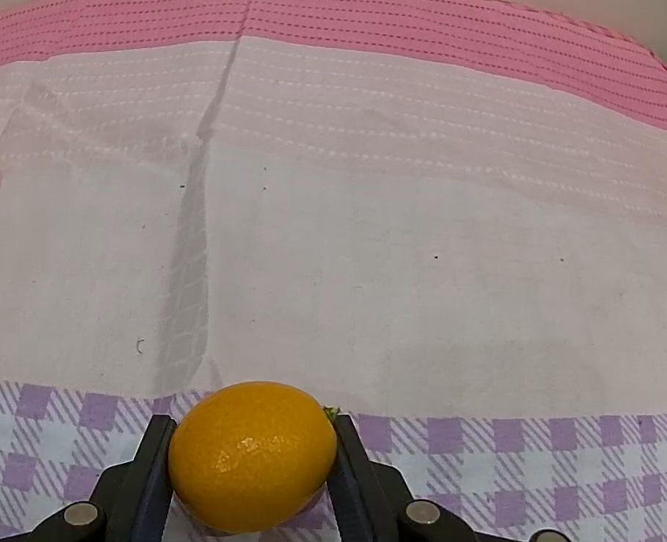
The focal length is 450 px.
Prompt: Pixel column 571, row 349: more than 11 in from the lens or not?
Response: No.

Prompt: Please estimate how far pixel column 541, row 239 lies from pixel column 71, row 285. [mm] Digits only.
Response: 209

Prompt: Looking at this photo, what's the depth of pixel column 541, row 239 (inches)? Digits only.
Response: 7.9

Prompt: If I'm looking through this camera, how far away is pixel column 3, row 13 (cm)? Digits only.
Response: 31.6

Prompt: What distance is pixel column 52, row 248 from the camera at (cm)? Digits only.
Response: 16.4

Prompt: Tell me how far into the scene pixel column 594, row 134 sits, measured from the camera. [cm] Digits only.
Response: 27.1

